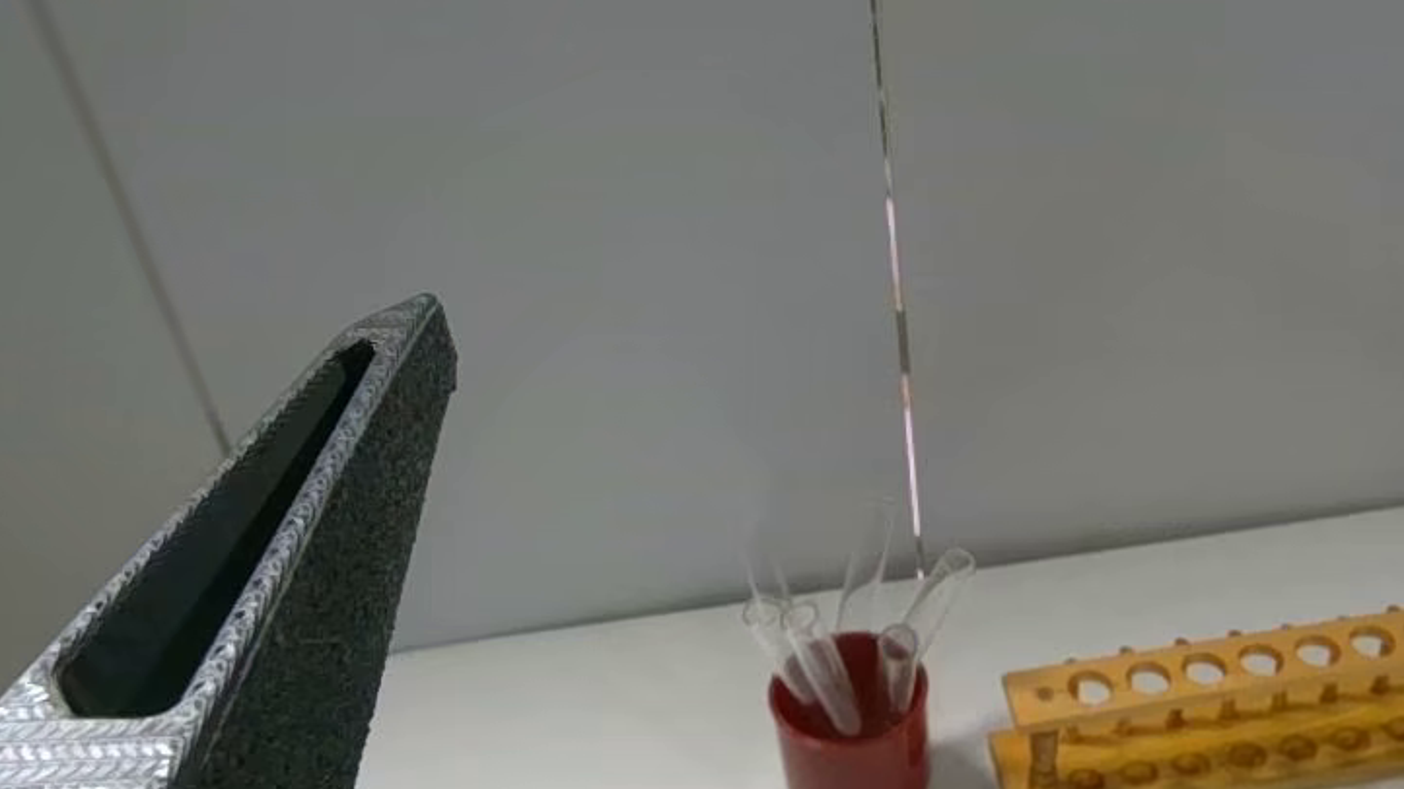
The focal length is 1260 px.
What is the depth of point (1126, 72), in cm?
68.1
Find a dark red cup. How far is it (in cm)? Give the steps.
Pixel: (856, 776)
Edge pixels: (780, 743), (926, 743)
Size in pixels = 926 - 780 = 146 px
Physical size ≈ 7.3 cm
Depth = focal length × physical size / size in pixels = 1260 × 7.3 / 146 = 63.0 cm
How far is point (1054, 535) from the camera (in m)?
0.843
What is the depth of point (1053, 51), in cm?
67.2
